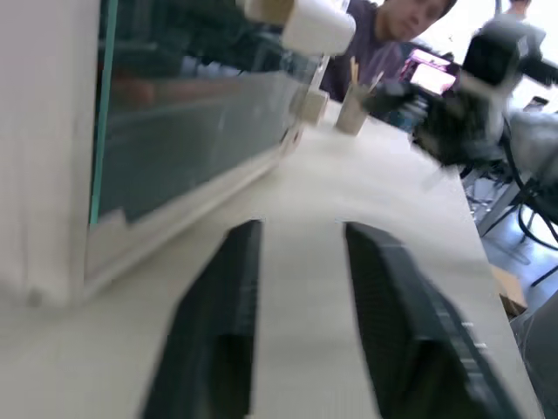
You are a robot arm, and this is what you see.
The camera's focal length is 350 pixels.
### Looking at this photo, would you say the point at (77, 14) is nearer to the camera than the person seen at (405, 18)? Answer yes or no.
yes

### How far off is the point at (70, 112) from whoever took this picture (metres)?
about 0.109m

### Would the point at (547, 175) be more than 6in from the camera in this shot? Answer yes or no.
yes

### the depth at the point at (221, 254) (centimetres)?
about 7.6cm

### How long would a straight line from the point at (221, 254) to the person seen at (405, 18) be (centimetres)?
about 121.4cm

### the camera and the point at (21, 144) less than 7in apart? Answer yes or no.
yes

